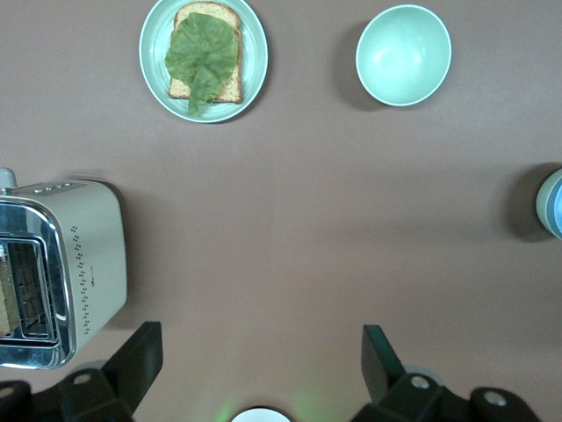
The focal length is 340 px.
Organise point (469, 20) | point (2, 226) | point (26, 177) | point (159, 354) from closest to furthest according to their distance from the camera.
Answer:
point (159, 354) < point (2, 226) < point (469, 20) < point (26, 177)

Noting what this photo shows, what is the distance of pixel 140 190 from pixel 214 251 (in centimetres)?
16.9

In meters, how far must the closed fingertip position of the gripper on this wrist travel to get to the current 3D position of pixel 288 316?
0.50

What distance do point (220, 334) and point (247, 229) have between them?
0.22 meters

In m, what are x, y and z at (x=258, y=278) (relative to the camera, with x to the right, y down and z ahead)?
(-0.047, 0.117, 0.630)

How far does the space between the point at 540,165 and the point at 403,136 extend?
23.6cm

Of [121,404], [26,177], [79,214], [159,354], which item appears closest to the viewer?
[121,404]

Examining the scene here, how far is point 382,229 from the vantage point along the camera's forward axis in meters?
0.60

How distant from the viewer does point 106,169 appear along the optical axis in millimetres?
592

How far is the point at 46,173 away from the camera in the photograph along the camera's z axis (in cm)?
59.7

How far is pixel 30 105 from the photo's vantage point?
57.0cm

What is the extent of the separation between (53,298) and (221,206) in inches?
11.03

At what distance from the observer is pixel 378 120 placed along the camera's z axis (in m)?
0.56

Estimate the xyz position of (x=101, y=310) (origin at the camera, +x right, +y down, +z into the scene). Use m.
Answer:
(-0.289, 0.152, 0.535)

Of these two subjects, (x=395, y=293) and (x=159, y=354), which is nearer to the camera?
(x=159, y=354)

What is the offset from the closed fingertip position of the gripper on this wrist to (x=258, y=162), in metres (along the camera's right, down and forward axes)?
(-0.032, -0.152, 0.415)

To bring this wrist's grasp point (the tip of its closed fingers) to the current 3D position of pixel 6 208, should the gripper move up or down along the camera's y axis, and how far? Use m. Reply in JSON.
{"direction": "up", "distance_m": 0.070}

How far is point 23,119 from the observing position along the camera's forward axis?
1.890 feet

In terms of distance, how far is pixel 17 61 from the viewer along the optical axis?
21.82 inches

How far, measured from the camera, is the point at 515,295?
0.62 m

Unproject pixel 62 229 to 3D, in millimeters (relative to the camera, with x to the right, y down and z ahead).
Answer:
(-290, 20, 442)

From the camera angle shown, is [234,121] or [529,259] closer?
[234,121]

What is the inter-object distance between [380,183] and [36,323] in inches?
22.49

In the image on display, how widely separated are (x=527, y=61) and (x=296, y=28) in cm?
36.5

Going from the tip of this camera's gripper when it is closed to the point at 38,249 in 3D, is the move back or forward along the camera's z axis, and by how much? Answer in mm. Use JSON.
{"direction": "forward", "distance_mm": 277}

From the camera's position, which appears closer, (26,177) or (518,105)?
(518,105)

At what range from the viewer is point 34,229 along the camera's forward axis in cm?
43.0
